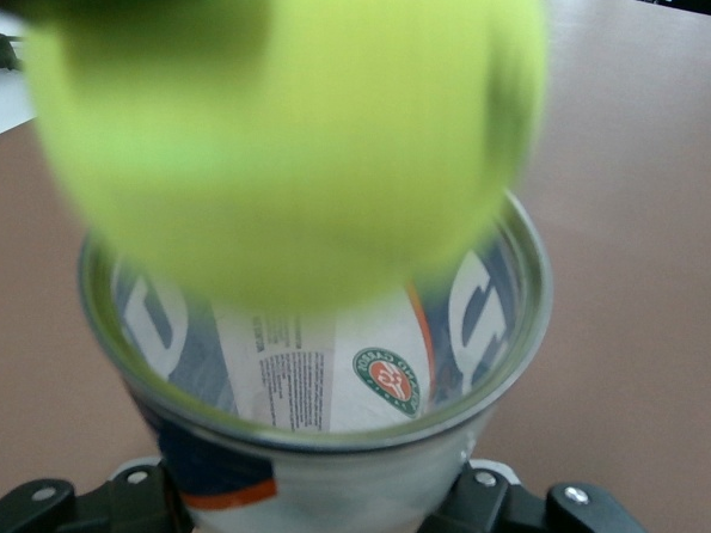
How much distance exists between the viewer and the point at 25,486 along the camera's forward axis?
0.335 feet

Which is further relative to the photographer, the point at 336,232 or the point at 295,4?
the point at 336,232

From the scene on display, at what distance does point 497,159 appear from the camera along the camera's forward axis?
4.49 inches

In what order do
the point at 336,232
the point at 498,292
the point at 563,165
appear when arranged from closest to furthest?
the point at 336,232
the point at 498,292
the point at 563,165

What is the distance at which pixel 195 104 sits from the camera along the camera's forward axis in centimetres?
8.5

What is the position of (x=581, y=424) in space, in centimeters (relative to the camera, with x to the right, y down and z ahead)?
(13.7, 9.6, 27.9)

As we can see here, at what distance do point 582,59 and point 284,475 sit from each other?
2.334 ft

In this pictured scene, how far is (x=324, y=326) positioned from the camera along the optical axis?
17.2 cm

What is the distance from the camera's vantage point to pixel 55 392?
0.269 metres

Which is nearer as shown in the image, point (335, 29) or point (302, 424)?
point (335, 29)

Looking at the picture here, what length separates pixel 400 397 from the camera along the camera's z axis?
0.184 metres

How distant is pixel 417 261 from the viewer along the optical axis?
11.7 cm

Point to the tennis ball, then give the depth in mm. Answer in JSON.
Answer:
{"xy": [288, 135], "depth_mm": 89}

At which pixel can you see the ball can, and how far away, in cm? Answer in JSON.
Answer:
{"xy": [324, 398], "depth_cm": 19.5}

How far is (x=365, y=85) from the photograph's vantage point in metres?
0.088

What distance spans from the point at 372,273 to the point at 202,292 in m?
0.042

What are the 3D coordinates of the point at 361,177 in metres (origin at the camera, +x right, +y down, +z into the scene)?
(0.001, -0.018, 0.097)

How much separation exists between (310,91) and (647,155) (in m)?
0.510

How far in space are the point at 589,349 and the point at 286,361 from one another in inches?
9.10
